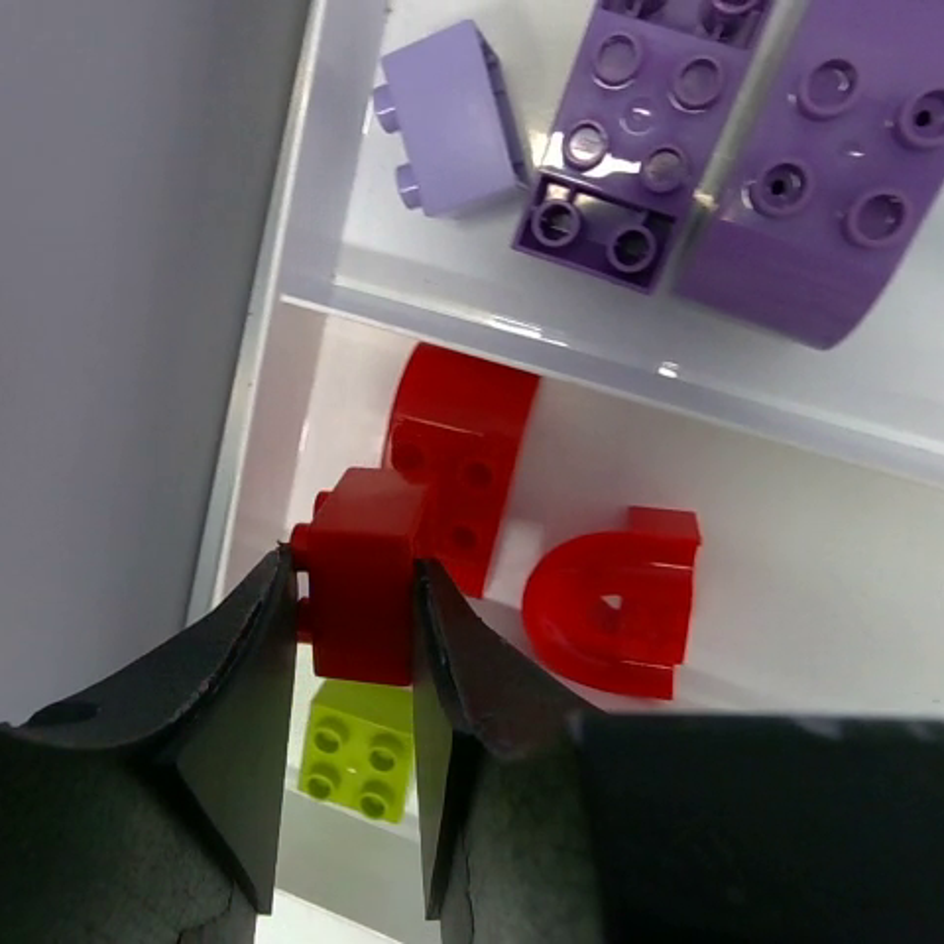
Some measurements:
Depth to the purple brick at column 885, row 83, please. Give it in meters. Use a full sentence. The purple brick at column 885, row 83 appears at a camera distance of 0.123 meters.
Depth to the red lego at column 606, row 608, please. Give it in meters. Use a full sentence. The red lego at column 606, row 608 appears at a camera distance of 0.188 meters.
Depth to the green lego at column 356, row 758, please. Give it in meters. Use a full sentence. The green lego at column 356, row 758 appears at a camera distance of 0.212 meters.
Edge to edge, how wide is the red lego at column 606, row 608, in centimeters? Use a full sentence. For the red lego at column 606, row 608, the width is 3.8 centimeters.
